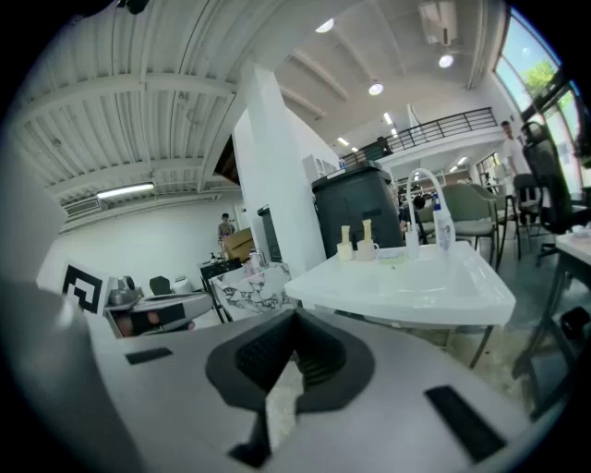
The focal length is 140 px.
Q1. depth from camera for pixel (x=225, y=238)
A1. 1.91m.

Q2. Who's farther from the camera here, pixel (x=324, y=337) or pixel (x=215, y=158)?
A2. Pixel (x=215, y=158).

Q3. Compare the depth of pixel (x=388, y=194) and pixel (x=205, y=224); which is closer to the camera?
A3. Pixel (x=388, y=194).

